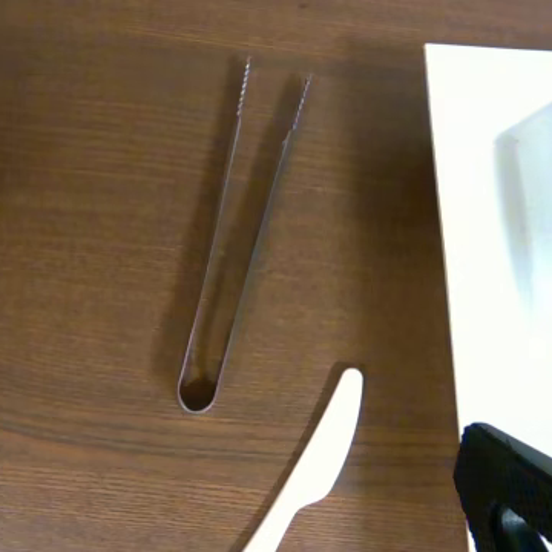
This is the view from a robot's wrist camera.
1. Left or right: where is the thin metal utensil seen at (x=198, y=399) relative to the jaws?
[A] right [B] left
B
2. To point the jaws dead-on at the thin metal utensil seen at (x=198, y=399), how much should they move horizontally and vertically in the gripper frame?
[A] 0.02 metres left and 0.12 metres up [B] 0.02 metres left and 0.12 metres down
B
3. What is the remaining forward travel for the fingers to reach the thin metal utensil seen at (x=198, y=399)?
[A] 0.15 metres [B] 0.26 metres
A
